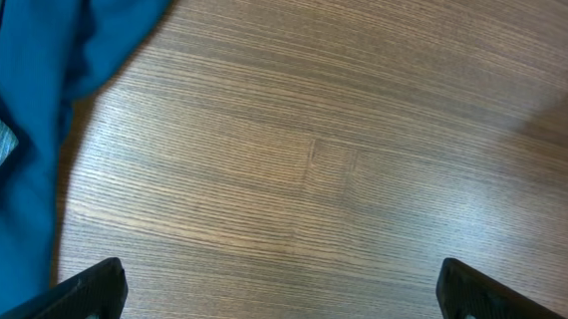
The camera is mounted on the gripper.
Depth check: which is nearer the camera, the surface at [315, 242] or the surface at [70, 2]?
(A) the surface at [315, 242]
(B) the surface at [70, 2]

B

Which one is more distant from the lens: the surface at [497, 82] or the surface at [34, 184]?
(A) the surface at [497, 82]
(B) the surface at [34, 184]

A

What's the range from the camera to the surface at [341, 266]?
(A) 43.8 in
(B) 10.3 in
(C) 90.2 in
(D) 21.3 in

B

